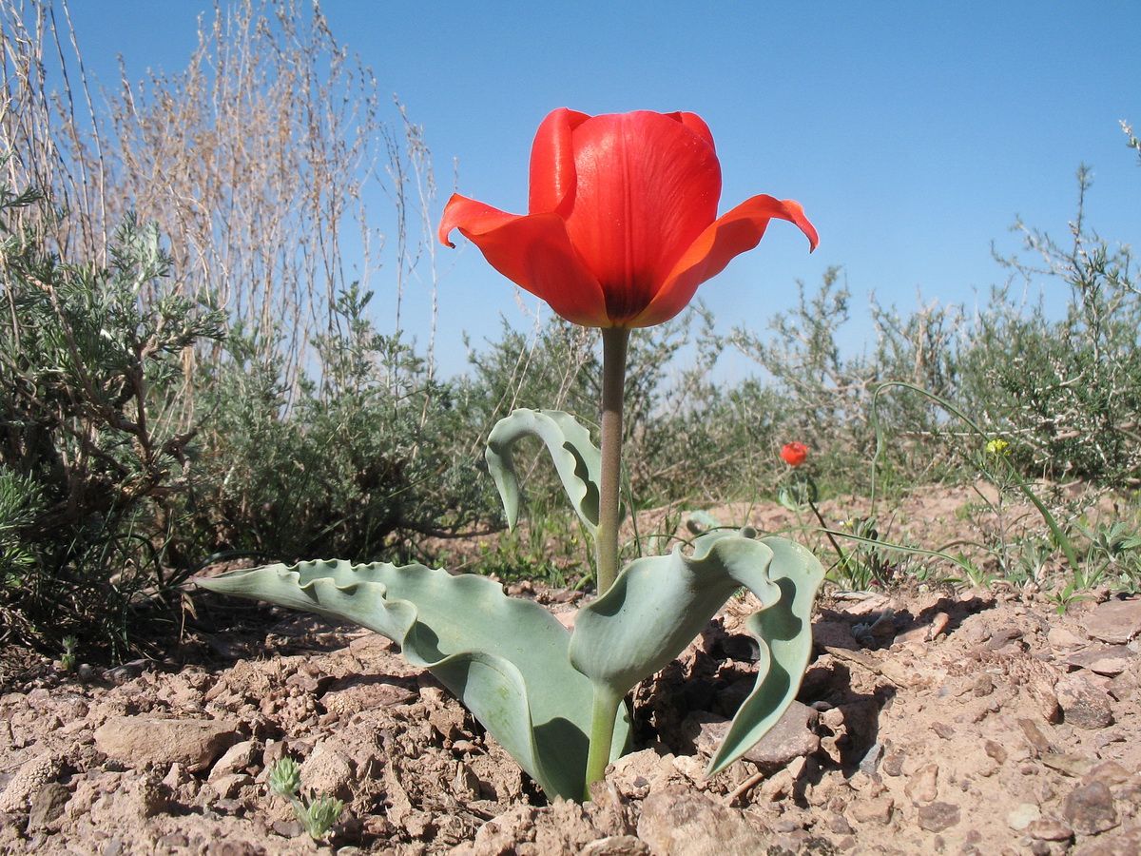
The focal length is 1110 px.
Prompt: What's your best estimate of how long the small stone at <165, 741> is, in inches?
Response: around 2in

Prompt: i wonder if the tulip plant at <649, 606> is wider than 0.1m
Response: yes

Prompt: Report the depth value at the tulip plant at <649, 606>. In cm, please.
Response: About 30cm.

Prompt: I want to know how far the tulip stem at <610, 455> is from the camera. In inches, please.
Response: Around 13in.

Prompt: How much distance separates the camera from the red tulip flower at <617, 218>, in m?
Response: Approximately 0.32m.

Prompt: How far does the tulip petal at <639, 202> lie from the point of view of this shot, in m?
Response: Somewhere near 0.32m.

